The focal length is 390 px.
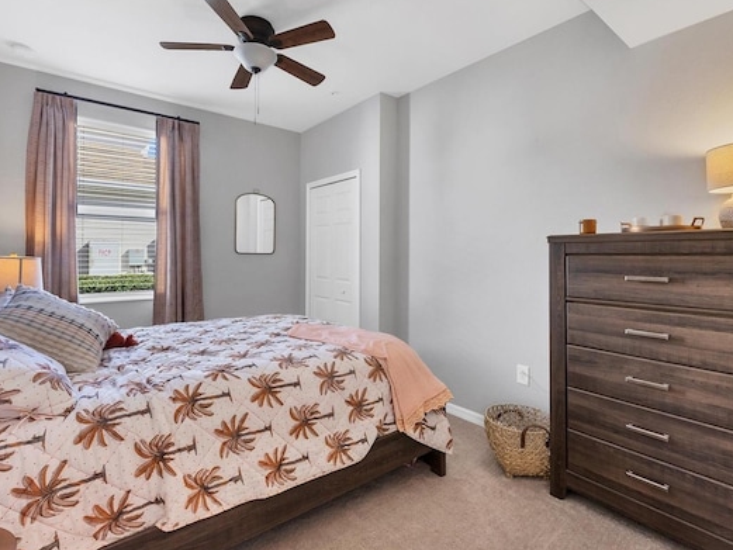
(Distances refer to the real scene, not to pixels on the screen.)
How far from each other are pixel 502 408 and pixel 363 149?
2549 millimetres

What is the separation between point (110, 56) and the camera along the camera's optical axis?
290 cm

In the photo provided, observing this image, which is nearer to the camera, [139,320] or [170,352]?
[170,352]

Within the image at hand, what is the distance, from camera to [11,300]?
1805 millimetres

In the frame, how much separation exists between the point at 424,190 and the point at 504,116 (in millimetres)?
851

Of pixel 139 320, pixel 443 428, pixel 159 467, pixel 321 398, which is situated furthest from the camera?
pixel 139 320

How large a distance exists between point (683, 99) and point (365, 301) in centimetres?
261

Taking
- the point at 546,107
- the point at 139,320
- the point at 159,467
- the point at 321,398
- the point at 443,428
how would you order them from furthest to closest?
1. the point at 139,320
2. the point at 546,107
3. the point at 443,428
4. the point at 321,398
5. the point at 159,467

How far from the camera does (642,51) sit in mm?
2202

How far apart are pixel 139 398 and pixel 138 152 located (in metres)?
3.08

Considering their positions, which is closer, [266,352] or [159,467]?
[159,467]

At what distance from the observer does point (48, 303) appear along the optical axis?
1801 millimetres

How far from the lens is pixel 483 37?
8.82ft

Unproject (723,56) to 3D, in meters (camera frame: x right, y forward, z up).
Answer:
(1.71, 1.95, 1.04)

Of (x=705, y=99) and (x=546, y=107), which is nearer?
(x=705, y=99)

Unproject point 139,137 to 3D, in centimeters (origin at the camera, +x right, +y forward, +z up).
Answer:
(-212, 363, 129)

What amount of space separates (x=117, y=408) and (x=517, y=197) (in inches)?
101

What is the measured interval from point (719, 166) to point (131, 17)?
3276mm

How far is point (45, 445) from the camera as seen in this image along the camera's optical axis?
1134mm

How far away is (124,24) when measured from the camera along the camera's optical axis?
2.51 metres

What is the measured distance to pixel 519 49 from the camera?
2.76 m

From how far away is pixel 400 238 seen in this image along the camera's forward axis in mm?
3669

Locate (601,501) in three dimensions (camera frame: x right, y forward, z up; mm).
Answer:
(1088, 1851, -1052)
